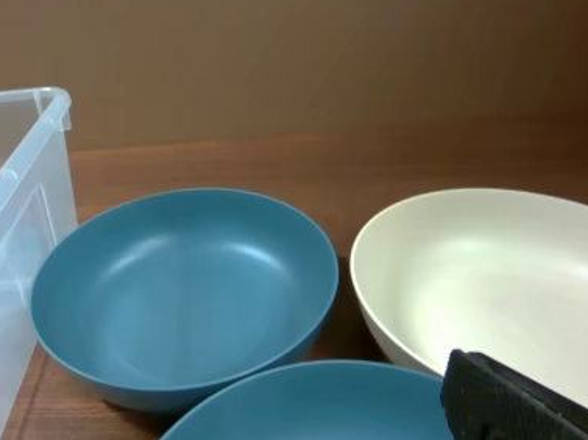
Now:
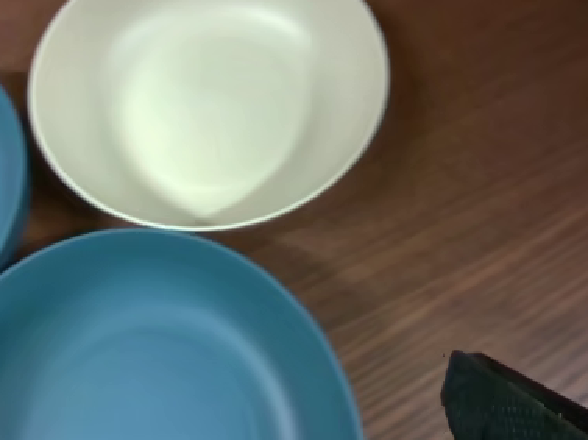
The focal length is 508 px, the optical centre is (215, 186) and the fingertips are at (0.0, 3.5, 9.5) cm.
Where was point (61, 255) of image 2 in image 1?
[330, 370]
